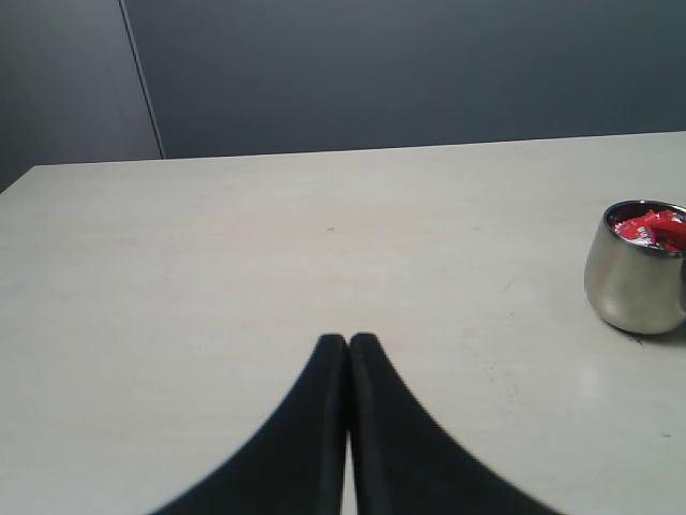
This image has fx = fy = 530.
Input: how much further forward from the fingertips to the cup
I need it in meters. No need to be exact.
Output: 0.24 meters
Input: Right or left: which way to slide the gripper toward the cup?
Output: Right
